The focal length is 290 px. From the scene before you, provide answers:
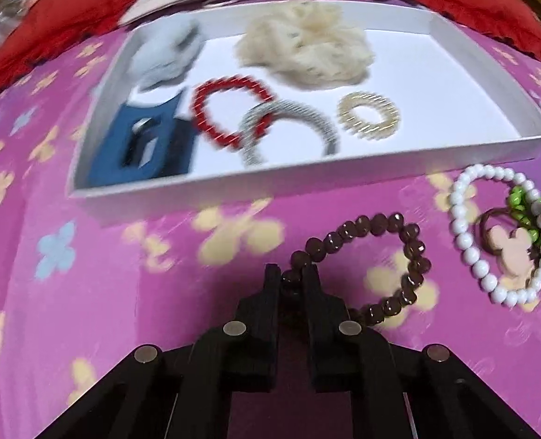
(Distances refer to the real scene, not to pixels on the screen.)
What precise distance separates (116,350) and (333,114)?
0.189m

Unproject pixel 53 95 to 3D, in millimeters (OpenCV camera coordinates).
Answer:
(-242, -131, 226)

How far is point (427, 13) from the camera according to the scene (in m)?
0.229

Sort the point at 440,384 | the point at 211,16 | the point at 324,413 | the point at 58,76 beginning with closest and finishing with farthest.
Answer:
the point at 440,384, the point at 324,413, the point at 211,16, the point at 58,76

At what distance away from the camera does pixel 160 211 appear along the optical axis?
0.469ft

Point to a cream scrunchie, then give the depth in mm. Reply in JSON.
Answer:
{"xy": [306, 42], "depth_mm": 175}

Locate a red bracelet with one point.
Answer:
[222,111]

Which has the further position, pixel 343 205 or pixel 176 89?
pixel 176 89

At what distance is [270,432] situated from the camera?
3.81 inches

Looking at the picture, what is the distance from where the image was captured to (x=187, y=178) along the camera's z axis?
0.396 feet

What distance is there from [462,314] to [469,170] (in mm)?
94

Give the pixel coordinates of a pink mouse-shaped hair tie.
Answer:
(511, 246)

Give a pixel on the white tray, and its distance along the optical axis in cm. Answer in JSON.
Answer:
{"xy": [316, 181], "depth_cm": 14.1}

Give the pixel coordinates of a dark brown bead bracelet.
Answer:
(390, 270)

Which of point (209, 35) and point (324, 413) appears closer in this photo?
point (324, 413)

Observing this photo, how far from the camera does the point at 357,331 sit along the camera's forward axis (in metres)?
0.077

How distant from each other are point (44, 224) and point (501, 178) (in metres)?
0.312

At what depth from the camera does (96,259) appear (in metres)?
0.137

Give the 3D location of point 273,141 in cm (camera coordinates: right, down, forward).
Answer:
(0.1, -4.6, 16.7)

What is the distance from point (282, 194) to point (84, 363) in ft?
0.456

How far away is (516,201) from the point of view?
0.446ft

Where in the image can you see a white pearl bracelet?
(469, 251)

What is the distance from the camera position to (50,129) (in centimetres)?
19.7
